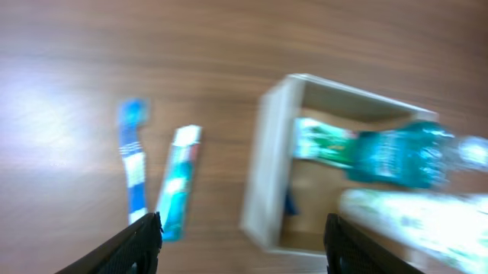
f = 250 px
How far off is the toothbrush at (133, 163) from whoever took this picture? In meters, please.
Roughly 0.314 m
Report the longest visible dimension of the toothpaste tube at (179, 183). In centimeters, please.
Roughly 15.2 cm
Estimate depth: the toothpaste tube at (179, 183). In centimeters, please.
Roughly 31.6 cm
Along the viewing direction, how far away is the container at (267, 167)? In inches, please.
Roughly 10.8 in
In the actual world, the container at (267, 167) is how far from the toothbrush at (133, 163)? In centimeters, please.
Roughly 17.0 cm
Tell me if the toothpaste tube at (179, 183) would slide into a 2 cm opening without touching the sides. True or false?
False
